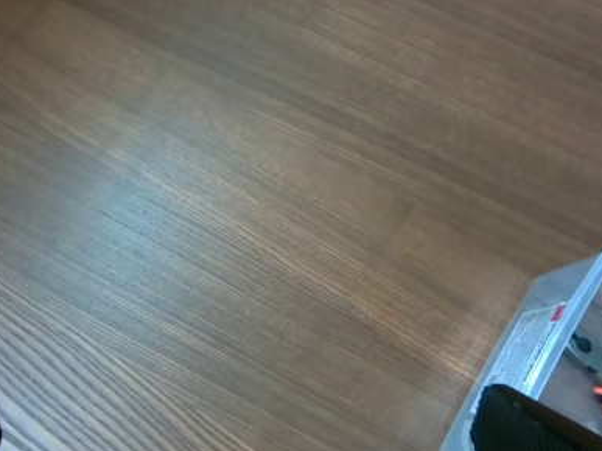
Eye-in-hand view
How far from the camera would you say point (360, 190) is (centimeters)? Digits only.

41.3

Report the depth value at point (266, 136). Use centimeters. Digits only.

41.7

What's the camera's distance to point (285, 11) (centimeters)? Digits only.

44.7

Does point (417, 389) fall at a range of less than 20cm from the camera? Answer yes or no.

No

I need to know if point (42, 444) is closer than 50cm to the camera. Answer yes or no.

Yes

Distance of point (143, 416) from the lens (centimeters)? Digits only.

35.5

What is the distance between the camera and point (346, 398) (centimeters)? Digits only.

37.3

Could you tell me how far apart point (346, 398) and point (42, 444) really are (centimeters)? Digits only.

22.3

